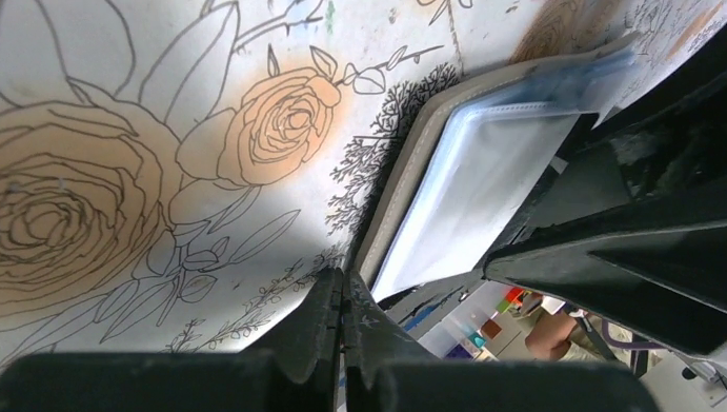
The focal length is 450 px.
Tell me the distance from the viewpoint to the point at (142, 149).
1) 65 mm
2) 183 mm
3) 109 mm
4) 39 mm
1
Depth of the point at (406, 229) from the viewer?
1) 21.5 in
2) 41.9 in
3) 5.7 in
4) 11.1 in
3
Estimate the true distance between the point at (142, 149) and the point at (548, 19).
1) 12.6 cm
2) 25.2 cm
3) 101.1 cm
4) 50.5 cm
1
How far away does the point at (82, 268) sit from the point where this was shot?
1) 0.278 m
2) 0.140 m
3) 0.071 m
3
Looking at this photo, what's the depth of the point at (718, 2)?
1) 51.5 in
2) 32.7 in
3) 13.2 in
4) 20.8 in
3
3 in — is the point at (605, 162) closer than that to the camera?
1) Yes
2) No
2
